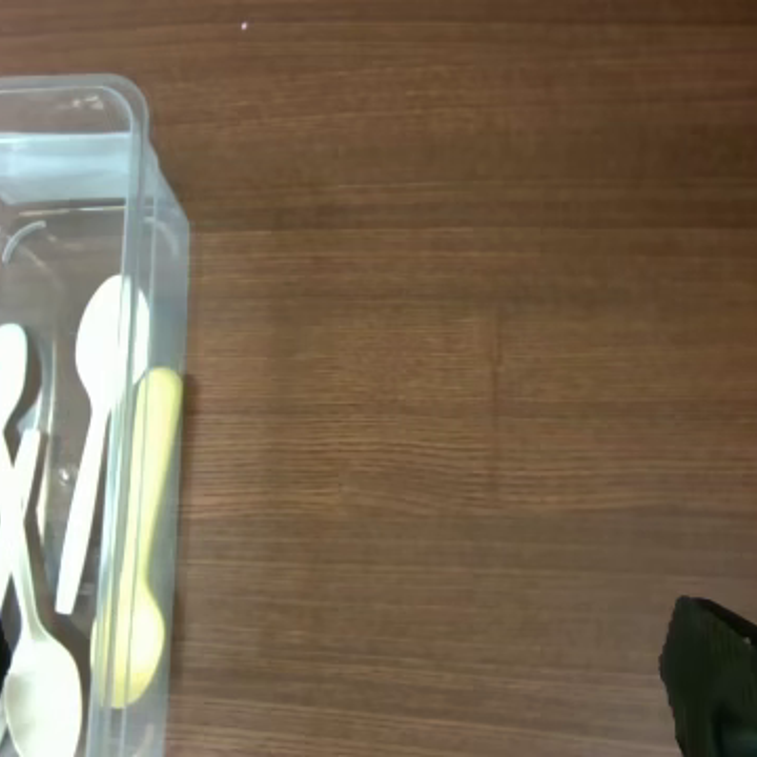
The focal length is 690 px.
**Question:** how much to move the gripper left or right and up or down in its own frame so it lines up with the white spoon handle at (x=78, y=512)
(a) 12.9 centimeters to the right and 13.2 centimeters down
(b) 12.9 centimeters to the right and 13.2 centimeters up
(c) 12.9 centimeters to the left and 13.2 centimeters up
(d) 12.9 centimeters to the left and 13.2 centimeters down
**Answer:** d

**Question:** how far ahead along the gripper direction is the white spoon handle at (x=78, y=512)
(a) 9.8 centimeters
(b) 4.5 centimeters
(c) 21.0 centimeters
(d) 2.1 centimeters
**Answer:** c

